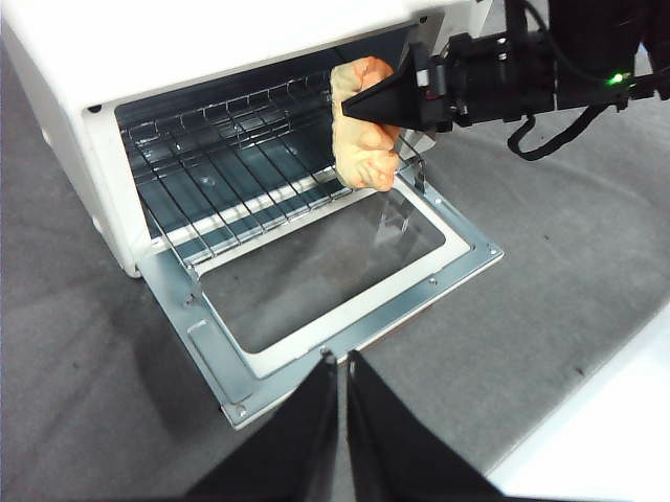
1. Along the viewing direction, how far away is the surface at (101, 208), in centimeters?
32.7
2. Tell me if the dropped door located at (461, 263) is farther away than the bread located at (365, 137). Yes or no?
Yes.
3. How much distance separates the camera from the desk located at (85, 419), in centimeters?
34.9
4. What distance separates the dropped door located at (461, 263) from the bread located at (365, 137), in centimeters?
14.8
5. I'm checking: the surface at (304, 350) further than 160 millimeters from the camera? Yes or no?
Yes.
